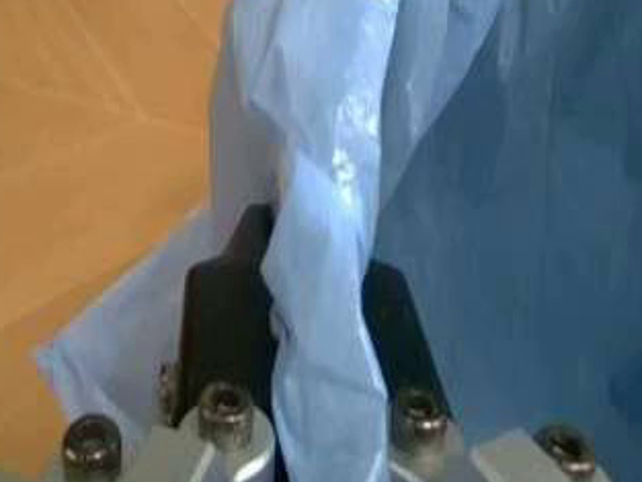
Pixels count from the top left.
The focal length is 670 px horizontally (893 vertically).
Question: How much more distant from the viewpoint is point (542,105) than point (249,337)?
Answer: 3.6 inches

Question: How much more distant from the viewpoint is point (35,296) than point (638,66)?
Answer: 16.1 inches

Question: How much more distant from the viewpoint is point (37,320) than point (538,263)?
Answer: 14.2 inches

Question: So how far is point (542,105) from the plastic bag at (563,119)?
Answer: 0.3 inches

